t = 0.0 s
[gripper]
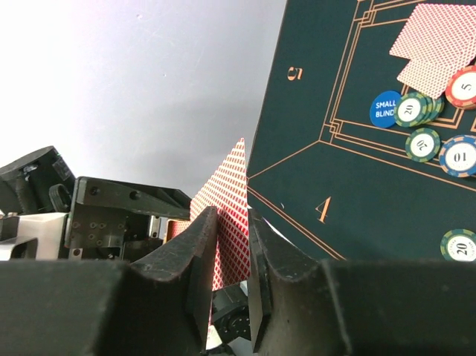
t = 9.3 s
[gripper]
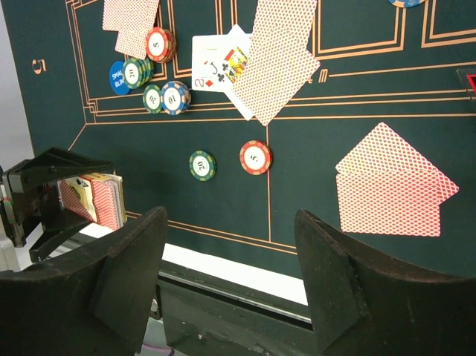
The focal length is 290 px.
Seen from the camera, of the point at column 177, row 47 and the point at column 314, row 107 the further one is the point at column 177, row 47.
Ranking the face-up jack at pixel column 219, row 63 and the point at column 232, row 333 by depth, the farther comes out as the point at column 232, row 333.
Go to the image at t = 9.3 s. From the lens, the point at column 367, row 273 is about 7.0 centimetres away.
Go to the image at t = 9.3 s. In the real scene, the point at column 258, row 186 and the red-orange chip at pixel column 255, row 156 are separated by 3.8 centimetres, point to point.
